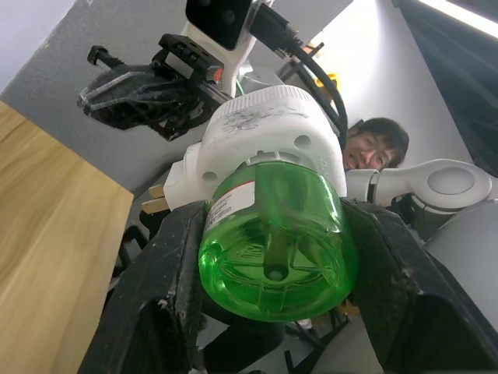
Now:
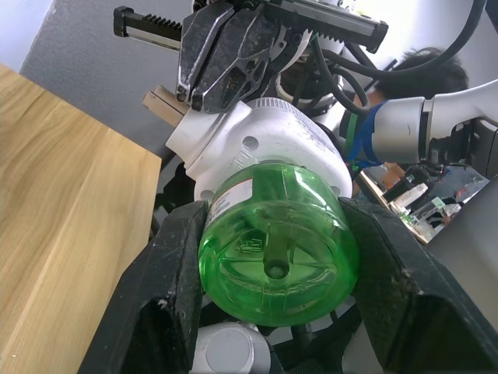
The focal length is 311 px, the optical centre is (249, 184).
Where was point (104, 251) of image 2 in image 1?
[65, 285]
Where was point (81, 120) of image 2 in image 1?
[58, 151]
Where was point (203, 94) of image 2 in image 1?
moved
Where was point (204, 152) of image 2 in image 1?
moved
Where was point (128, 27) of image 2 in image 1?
moved
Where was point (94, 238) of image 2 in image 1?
[56, 271]
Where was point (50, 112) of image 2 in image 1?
[29, 141]
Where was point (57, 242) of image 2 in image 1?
[17, 273]
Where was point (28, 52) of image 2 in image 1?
[13, 80]
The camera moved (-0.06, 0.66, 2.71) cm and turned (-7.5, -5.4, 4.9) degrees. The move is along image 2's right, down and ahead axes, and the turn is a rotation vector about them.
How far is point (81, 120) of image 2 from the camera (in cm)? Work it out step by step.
Match in image 1: (58, 151)
Lens distortion: small
With the camera's turn undone = (58, 151) rotated by (7.5, 5.4, -4.9) degrees = (89, 127)
Disparity in x = 89 - 81 = 8 px, too small to triangulate
Estimated depth ~ 48.3 cm
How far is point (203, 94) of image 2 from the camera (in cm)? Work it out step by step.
Match in image 1: it moved, so can't triangulate
Estimated depth ~ 9.1 cm
